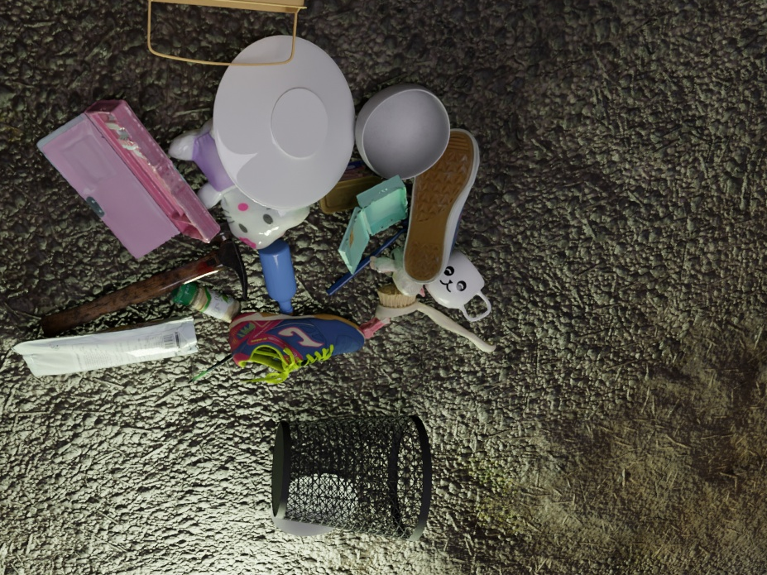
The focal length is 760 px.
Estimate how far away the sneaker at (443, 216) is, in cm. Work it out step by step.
Edge pixels: (461, 129), (411, 277)
Actual size across the line of sight ≈ 23.7 cm
Size in the image = sqrt((461 - 411)^2 + (277 - 129)^2) = 156 px
Distance from the camera = focal length * actual size / size in the image = 760 * 23.7 / 156 = 115.5 cm
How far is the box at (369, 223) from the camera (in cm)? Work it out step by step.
Edge pixels: (404, 183), (338, 251)
Actual size across the line of sight ≈ 13.7 cm
Size in the image = sqrt((404 - 338)^2 + (251 - 183)^2) = 95 px
Distance from the camera = focal length * actual size / size in the image = 760 * 13.7 / 95 = 109.6 cm
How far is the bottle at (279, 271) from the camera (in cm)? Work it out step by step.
Edge pixels: (274, 241), (290, 313)
Actual size across the line of sight ≈ 11.6 cm
Size in the image = sqrt((290 - 274)^2 + (313 - 241)^2) = 74 px
Distance from the camera = focal length * actual size / size in the image = 760 * 11.6 / 74 = 119.1 cm
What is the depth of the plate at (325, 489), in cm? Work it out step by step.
Edge pixels: (273, 520), (356, 492)
Actual size across the line of sight ≈ 17.2 cm
Size in the image = sqrt((356 - 273)^2 + (520 - 492)^2) = 88 px
Distance from the camera = focal length * actual size / size in the image = 760 * 17.2 / 88 = 148.5 cm
